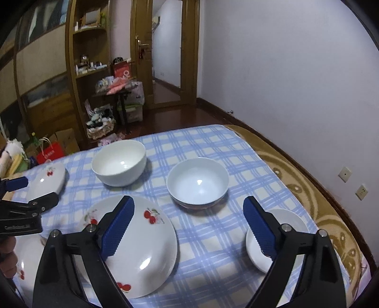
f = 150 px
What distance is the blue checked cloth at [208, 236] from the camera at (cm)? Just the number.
22.0
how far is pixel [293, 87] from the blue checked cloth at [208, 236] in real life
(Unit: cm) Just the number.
114.1
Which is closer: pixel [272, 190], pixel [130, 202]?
pixel [130, 202]
